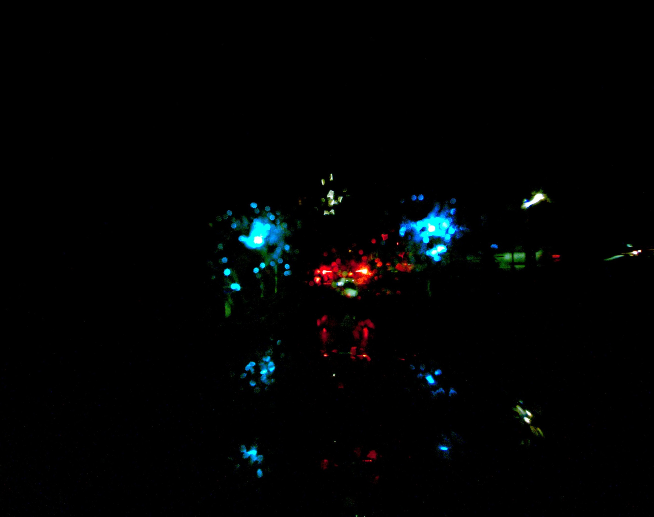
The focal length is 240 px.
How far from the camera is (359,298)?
8.74 m

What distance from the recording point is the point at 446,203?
27.4 feet

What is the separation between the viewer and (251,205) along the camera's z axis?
18.9m

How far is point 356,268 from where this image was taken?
27.6 feet

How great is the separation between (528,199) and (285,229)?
951 inches

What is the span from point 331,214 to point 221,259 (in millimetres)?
14792

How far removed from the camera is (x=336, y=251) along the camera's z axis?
3083 cm

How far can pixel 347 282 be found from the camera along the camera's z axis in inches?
329

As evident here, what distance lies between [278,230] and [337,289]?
24495 millimetres

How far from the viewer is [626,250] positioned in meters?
31.6

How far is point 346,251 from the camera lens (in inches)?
1208

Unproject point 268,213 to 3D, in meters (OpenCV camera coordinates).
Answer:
(-8.13, -5.58, 31.56)

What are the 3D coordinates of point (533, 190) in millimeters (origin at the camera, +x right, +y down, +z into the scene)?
(12483, -4051, 15148)

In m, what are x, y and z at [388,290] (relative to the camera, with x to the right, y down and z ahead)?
(2.89, 1.65, 12.39)

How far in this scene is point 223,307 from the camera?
754cm

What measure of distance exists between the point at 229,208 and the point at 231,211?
339mm
